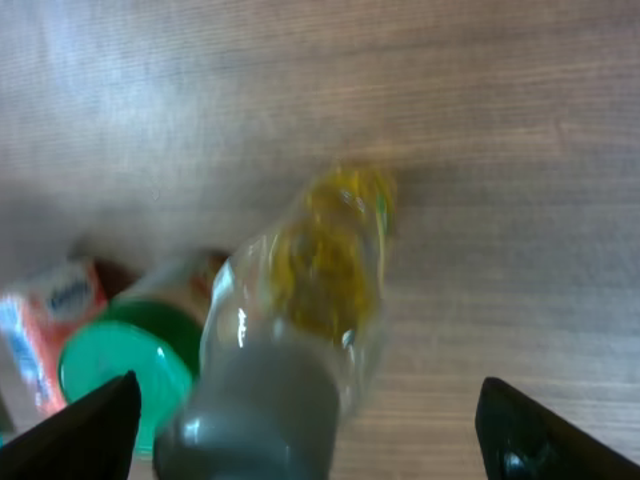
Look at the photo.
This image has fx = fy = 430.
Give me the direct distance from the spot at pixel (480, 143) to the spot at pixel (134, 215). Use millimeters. 187 millimeters or so.
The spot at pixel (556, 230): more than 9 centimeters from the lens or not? Yes
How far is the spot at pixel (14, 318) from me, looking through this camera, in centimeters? About 20.8 centimeters from the camera.
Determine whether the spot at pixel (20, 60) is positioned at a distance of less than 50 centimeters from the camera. Yes
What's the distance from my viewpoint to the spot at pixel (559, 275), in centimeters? It's 21.2 centimeters away.
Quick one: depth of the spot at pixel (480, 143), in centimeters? Depth: 20.0 centimeters.
